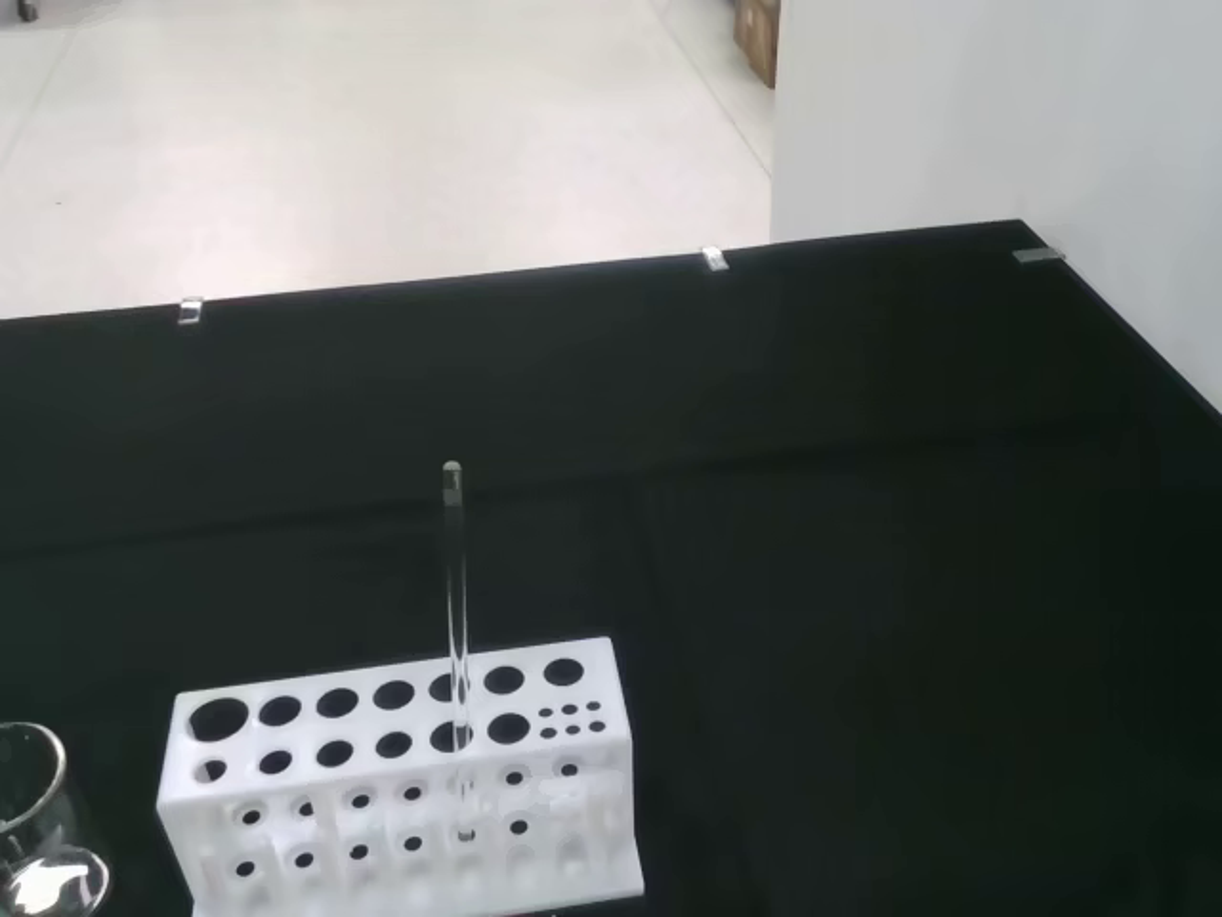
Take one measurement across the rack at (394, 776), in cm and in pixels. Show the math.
True span ≈ 22.8 cm
Edges: (156, 801), (632, 764)
Span in pixels = √((632 − 156)² + (801 − 764)²) = 477 px
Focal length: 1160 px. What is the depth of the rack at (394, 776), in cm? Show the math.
Distance from the camera = focal length × true span / span in pixels = 1160 × 22.8 / 477 = 55.4 cm
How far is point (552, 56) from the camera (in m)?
3.732
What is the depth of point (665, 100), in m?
3.450
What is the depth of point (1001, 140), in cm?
125.3
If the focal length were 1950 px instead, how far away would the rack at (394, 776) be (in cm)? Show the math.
Distance from the camera = focal length × true span / span in pixels = 1950 × 22.8 / 477 = 93.2 cm
